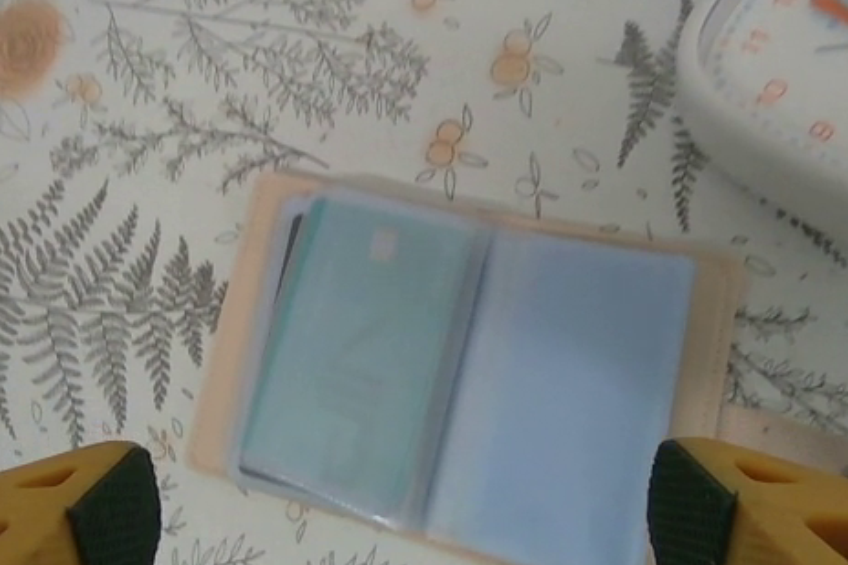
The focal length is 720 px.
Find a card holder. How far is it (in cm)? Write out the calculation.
Location: (582, 399)
Edge pixels: (424, 539), (510, 217)
Span in pixels = √((510 - 424)² + (539 - 217)²) = 333 px
Physical span ≈ 10.3 cm
Depth = focal length × physical span / span in pixels = 720 × 10.3 / 333 = 22.3 cm
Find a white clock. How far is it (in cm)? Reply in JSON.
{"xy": [847, 52], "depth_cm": 18.6}
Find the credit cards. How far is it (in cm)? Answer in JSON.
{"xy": [353, 362], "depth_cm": 22.7}
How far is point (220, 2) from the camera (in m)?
0.286
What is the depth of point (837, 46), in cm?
18.7
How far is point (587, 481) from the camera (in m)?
0.207
